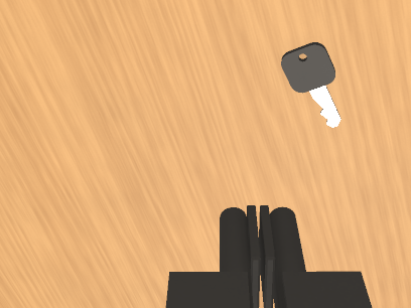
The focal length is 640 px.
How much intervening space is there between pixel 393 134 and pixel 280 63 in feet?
0.222

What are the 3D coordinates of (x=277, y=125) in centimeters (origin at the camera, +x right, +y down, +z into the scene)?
(3.6, -1.5, 32.2)

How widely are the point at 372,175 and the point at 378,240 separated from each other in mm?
45

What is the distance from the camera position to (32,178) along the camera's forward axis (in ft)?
1.202

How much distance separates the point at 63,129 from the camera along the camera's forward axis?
343 mm

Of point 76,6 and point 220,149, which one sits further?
point 220,149

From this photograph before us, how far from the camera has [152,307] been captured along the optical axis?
41.7cm

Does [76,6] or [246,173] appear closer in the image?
[76,6]

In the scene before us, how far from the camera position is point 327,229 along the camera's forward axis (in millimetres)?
357

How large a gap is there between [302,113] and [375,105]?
0.115ft

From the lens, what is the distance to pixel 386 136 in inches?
12.47

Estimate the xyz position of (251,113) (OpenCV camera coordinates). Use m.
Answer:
(0.023, -0.021, 0.320)

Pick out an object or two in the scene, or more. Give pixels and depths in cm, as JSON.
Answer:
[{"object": "key", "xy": [312, 76], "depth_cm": 30.0}]

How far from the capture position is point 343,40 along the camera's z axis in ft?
0.952

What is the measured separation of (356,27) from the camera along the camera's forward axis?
28.6cm

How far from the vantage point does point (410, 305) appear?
1.256ft

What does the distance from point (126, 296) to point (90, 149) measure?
11.6 cm
